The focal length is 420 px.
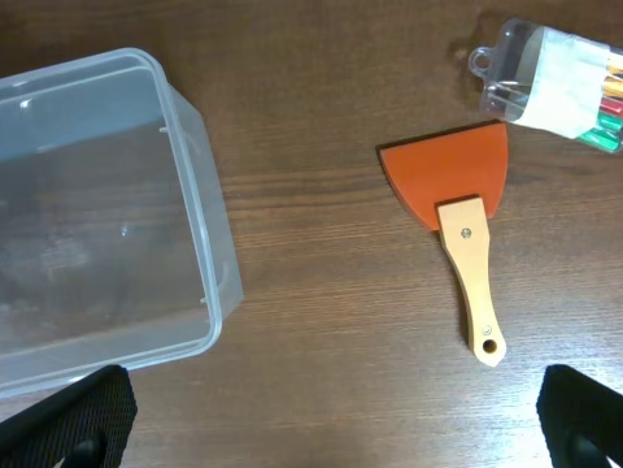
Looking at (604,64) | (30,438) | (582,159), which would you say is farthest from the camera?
(582,159)

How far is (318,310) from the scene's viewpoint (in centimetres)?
34.5

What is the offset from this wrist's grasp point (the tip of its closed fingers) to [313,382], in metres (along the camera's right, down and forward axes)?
(-0.002, 0.088, 0.253)

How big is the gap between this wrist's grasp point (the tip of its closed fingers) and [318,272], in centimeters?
24.9

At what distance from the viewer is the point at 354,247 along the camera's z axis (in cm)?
34.0

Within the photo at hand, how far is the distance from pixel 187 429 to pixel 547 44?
16.19 inches

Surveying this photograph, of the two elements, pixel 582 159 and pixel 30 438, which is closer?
pixel 30 438

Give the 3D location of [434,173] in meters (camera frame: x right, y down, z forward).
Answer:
(0.096, -0.047, 0.324)

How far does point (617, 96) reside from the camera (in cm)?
29.2

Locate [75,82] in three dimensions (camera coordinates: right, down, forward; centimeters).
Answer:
(-14.5, -9.4, 26.5)

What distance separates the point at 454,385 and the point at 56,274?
13.62 inches

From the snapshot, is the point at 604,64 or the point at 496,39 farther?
the point at 496,39

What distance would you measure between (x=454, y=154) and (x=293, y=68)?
146 millimetres

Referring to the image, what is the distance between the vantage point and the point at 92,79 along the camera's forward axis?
10.45 inches

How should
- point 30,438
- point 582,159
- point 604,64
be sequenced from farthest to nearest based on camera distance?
1. point 582,159
2. point 604,64
3. point 30,438

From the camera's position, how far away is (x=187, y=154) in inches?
9.92

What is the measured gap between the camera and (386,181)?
0.34 m

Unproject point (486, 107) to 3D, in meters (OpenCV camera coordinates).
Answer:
(0.131, -0.095, 0.309)

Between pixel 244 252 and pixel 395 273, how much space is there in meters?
0.12

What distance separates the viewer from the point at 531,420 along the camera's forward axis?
13.00 inches

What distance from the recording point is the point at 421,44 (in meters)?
0.33

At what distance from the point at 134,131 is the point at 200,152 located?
0.253 feet

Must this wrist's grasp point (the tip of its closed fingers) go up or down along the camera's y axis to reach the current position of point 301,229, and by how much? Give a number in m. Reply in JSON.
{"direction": "up", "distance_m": 0.038}

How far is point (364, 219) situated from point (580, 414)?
0.27 metres

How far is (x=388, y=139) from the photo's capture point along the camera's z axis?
33.5 cm

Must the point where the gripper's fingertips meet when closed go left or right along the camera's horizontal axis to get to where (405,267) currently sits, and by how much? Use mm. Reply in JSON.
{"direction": "right", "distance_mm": 72}

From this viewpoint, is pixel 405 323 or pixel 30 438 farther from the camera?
pixel 405 323
